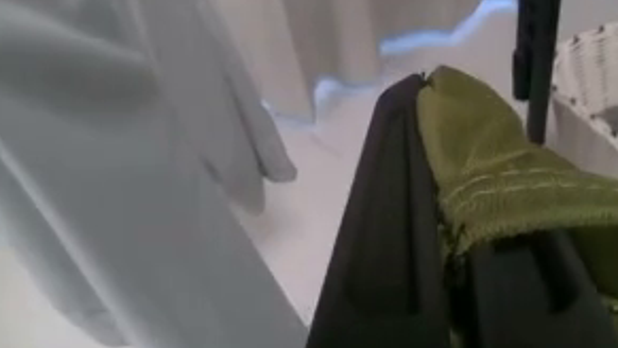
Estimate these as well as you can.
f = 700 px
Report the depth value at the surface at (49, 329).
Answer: 124 cm.
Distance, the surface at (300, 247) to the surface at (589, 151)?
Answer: 61 cm.
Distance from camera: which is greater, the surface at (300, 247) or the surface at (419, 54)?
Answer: The surface at (419, 54).
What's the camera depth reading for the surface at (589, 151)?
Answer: 77 cm.
